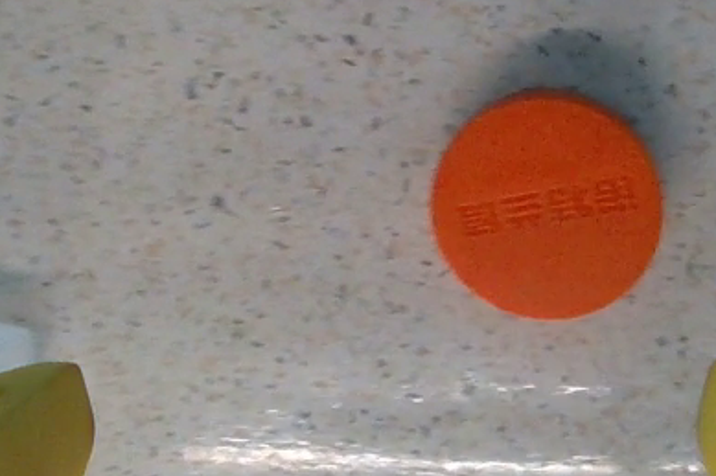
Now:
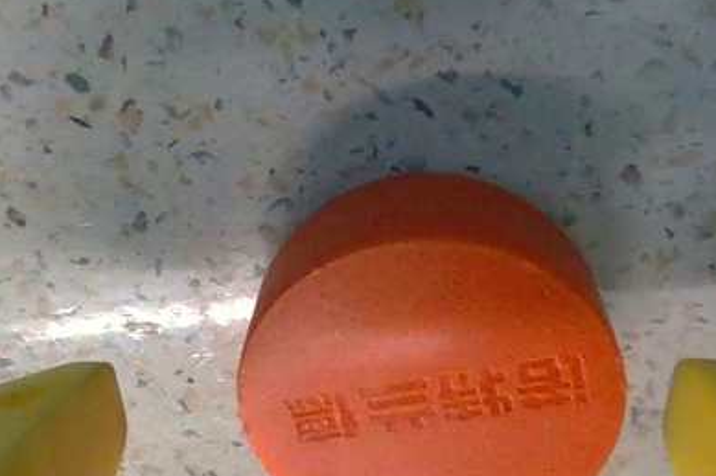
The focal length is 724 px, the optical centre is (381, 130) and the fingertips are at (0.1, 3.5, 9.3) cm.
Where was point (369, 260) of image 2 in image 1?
[509, 112]
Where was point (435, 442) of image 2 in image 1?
[543, 237]
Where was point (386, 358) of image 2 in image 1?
[517, 178]
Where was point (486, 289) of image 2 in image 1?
[576, 131]
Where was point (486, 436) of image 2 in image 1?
[574, 233]
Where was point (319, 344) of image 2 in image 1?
[479, 168]
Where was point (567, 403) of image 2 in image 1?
[625, 209]
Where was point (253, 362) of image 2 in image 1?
[441, 182]
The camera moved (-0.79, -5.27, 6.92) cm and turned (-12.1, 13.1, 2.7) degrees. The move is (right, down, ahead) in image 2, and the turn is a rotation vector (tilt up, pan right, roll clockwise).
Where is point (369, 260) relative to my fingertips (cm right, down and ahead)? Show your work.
Match in image 1: (509, 112)
Lens distortion: small
Corrected for the turn = (509, 112) rotated by (12.1, -13.1, -2.7) degrees = (338, -46)
Shift in y = -46 - 260 = -306 px
Pixels from centre = -46 - 130 = -176 px
Depth = (focal length × move down - pixels from centre × move ahead) / shift = (724 × (-5.27) - (-176) × 6.92) / (-306) = (-3815.48 - (-1217.92)) / (-306) = -2597.56 / (-306) = 8.5 cm
Right of the camera = (x - centre x) × depth / focal length = (369 - 381) × 8.5 / 724 = -0.1 cm
Down from the camera = (y - centre y) × depth / focal length = (260 - 130) × 8.5 / 724 = 1.5 cm
From the fingertips = (right, down, depth) - fingertips = (-0.1, 1.5, 8.5) - (0.1, 3.5, 9.3) = (-0.2, -2.0, -0.8) cm
Between the fingers? no
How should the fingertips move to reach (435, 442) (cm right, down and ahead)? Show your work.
Match in image 1: (543, 237)
Lens distortion: small
Corrected for the turn = (543, 237) rotated by (12.1, -13.1, -2.7) degrees = (375, 78)
Shift in y = 78 - 442 = -364 px
Pixels from centre = 78 - 130 = -52 px
Depth = (focal length × move down - pixels from centre × move ahead) / shift = (724 × (-5.27) - (-52) × 6.92) / (-364) = (-3815.48 - (-359.84)) / (-364) = -3455.64 / (-364) = 9.5 cm
Right of the camera = (x - centre x) × depth / focal length = (435 - 381) × 9.5 / 724 = 0.7 cm
Down from the camera = (y - centre y) × depth / focal length = (442 - 130) × 9.5 / 724 = 4.1 cm
From the fingertips = (right, down, depth) - fingertips = (0.7, 4.1, 9.5) - (0.1, 3.5, 9.3) = (0.6, 0.6, 0.2) cm
Between the fingers? yes
